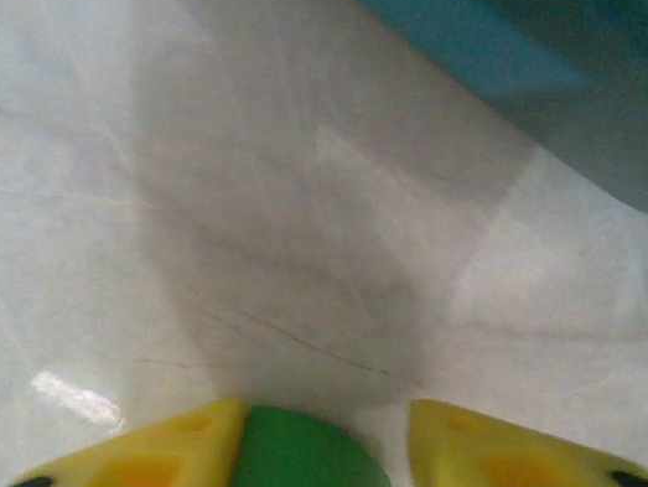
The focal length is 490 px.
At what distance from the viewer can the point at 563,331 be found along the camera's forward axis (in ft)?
0.340

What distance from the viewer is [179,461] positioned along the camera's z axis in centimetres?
6.9

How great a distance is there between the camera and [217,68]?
0.078 meters

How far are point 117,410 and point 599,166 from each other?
0.318ft

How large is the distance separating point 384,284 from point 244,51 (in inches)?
1.90

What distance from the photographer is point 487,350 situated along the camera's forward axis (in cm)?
10.1

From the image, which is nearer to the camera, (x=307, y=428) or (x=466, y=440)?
(x=466, y=440)

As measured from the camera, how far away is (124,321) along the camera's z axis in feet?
0.283

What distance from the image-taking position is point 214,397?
93 millimetres

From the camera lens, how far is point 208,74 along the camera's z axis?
7.8 cm

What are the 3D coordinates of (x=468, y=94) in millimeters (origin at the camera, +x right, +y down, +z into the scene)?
(26, -27, 87)

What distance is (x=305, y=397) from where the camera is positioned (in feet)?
0.317

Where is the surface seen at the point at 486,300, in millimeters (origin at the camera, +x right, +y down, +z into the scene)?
(33, 11, 98)

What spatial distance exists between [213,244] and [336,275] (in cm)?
2.3

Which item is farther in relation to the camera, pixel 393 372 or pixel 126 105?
pixel 393 372

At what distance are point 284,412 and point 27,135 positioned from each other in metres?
0.066

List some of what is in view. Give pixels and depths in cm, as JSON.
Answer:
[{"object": "green brick", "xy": [300, 481], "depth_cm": 7.9}]
